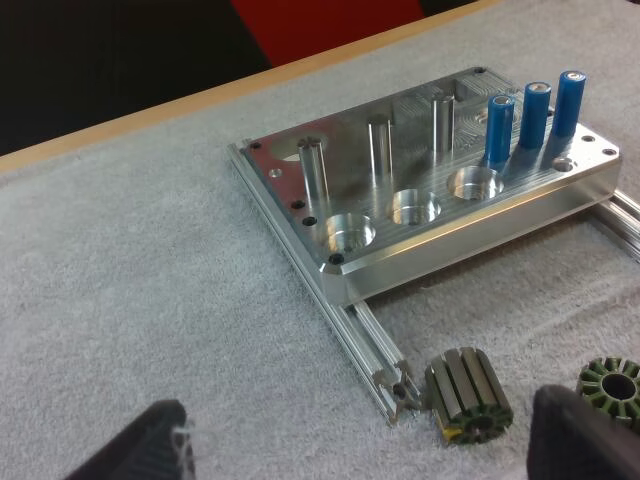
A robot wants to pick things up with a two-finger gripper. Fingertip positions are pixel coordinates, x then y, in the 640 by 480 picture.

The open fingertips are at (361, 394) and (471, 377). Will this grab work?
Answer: No

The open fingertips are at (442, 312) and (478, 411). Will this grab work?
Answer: No

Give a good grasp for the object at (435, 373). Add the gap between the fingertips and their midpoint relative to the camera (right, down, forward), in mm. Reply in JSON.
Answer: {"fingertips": [[414, 416], [511, 395]], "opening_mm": 59, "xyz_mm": [77, 91, 361]}

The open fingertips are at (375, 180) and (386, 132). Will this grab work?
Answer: Yes

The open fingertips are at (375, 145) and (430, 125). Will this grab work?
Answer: No

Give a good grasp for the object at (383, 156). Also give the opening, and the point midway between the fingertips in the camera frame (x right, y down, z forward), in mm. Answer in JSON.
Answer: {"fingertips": [[355, 158], [405, 153]], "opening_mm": 38, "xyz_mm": [36, -72, 460]}

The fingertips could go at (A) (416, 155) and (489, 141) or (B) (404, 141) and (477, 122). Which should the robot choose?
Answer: B

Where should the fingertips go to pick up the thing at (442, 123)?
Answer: [[417, 133], [466, 131]]

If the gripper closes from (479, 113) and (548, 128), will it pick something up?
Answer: No

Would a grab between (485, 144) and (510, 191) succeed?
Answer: No

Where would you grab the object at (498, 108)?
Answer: [[476, 138], [521, 135]]

